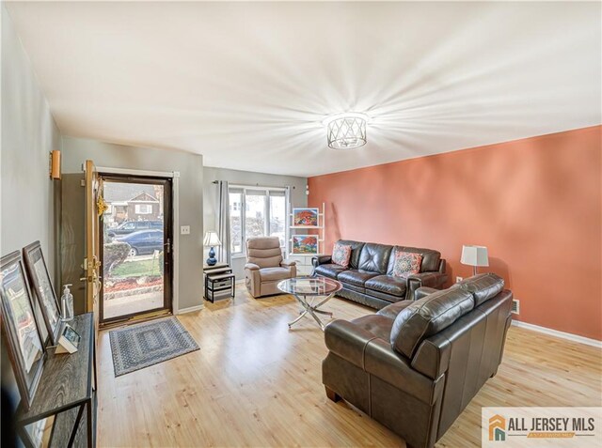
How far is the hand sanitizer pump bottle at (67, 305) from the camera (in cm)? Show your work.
Endpoints: (66, 284), (68, 321)
True span: about 27.5 cm
Span in pixels = sqrt((68 - 66)^2 + (321 - 284)^2) = 37 px
Focal length: about 270 px
Depth = focal length * true span / span in pixels = 270 * 27.5 / 37 = 200.7 cm
